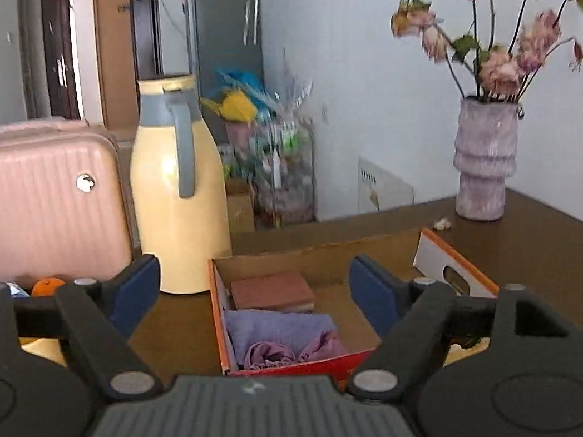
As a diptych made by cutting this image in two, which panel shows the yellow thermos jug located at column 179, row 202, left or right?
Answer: Left
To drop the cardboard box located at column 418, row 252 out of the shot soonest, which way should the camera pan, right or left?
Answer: Left
